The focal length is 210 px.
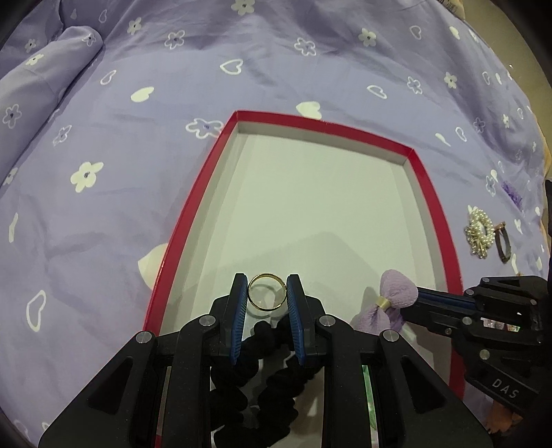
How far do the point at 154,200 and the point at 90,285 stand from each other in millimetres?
88

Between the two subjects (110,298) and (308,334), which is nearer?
(308,334)

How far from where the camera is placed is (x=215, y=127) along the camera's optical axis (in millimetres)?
209

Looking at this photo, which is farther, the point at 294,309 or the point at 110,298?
the point at 110,298

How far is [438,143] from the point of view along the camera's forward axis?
242mm

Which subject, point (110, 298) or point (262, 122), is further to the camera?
point (262, 122)

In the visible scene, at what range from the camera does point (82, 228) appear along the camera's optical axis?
0.447 ft

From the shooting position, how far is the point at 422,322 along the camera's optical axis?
97 millimetres

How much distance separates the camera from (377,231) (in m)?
0.164

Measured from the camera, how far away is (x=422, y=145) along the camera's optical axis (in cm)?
23.6

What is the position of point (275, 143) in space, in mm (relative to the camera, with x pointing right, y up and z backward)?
(9, 88, -212)

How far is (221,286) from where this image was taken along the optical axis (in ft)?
0.435

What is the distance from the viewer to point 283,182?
0.601ft

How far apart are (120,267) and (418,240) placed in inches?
9.88

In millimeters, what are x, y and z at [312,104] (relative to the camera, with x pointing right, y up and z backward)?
(63, 170, -257)

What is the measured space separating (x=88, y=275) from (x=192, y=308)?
9.2 cm

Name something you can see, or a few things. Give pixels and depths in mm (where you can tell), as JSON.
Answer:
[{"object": "black scrunchie", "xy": [255, 376], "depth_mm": 102}, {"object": "purple patterned bedspread", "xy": [104, 207], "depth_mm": 149}, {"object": "lilac bow hair tie", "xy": [393, 303]}, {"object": "thin gold ring", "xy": [267, 292]}, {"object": "shallow red-edged tray", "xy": [193, 221], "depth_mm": 144}, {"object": "pearl hair tie", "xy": [480, 233]}]

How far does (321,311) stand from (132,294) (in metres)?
0.120
